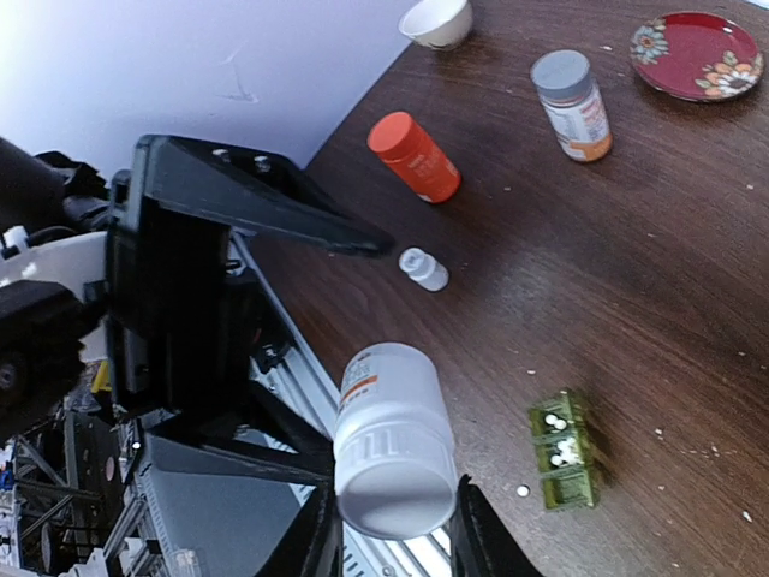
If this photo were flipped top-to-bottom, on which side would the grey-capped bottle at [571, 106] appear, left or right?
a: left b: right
b
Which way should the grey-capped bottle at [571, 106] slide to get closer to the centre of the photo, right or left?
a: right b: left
b
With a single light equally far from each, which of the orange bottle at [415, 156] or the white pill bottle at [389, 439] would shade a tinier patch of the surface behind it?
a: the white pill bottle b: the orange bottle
a
